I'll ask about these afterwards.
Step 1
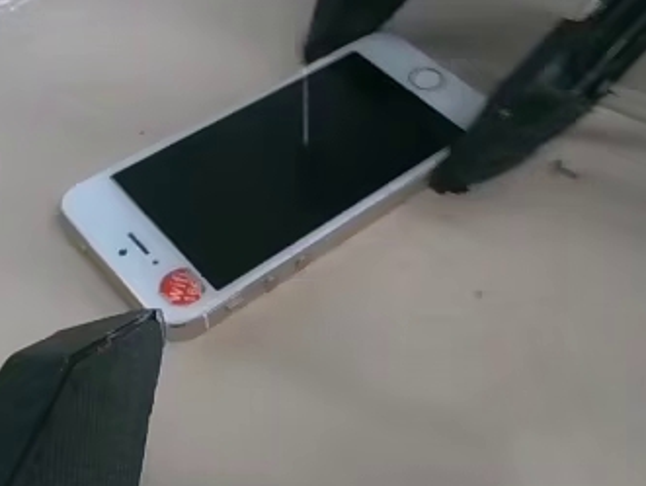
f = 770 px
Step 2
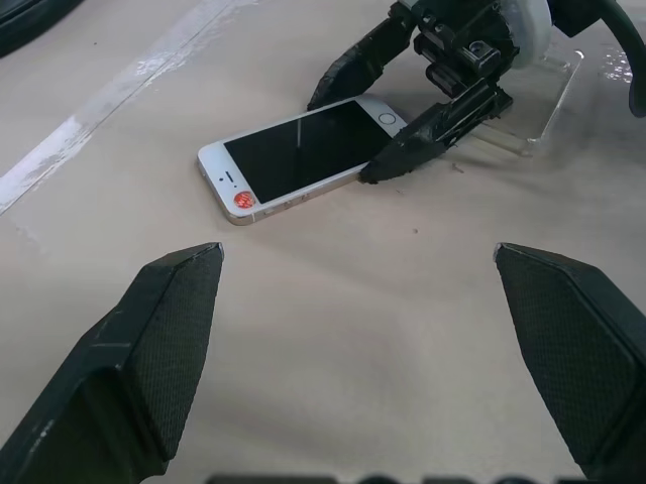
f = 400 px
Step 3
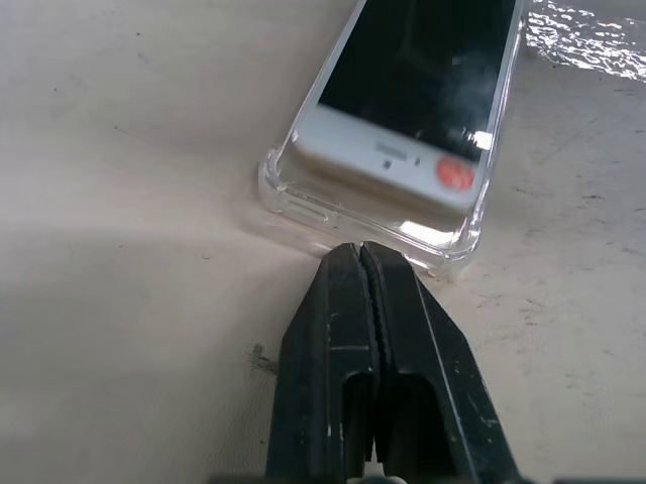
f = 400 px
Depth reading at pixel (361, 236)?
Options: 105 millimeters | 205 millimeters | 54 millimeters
105 millimeters
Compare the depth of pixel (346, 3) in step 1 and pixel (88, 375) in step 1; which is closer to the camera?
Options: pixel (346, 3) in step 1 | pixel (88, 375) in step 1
pixel (88, 375) in step 1
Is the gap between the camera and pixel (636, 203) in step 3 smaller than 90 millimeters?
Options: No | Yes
No
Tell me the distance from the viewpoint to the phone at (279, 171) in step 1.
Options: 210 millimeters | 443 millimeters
210 millimeters
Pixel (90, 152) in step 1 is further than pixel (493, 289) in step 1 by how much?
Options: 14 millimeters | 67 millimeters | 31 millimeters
31 millimeters
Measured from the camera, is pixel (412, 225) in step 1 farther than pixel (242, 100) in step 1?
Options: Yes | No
No
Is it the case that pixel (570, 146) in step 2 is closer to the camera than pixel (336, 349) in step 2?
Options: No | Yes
No
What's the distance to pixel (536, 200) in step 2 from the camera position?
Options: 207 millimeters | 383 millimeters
207 millimeters
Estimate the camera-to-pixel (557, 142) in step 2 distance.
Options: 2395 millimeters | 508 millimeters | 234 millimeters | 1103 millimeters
234 millimeters
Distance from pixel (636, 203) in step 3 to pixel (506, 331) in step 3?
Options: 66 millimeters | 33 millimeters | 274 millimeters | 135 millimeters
66 millimeters
